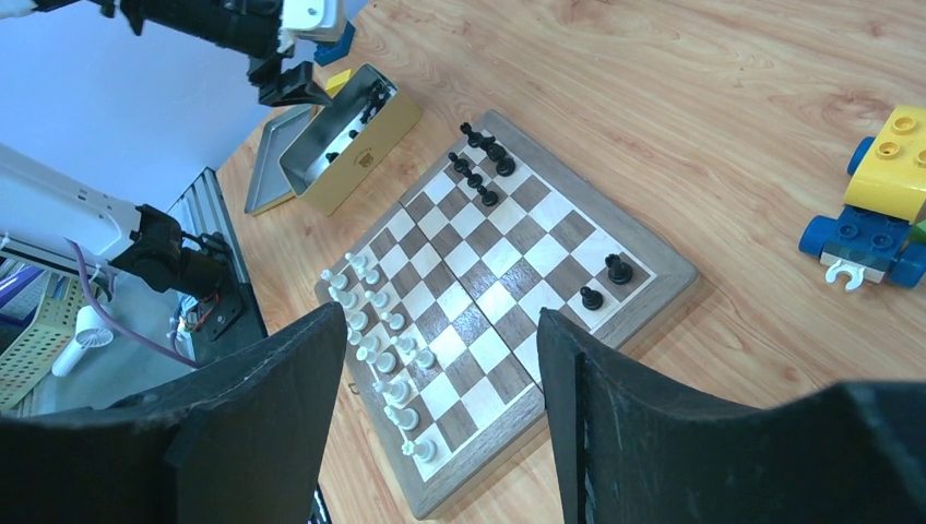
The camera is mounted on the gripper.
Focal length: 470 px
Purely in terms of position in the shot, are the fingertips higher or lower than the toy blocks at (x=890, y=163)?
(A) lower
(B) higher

A

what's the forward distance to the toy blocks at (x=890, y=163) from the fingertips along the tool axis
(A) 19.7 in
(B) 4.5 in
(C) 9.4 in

B

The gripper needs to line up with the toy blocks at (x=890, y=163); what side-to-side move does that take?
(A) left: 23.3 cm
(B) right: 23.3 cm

B

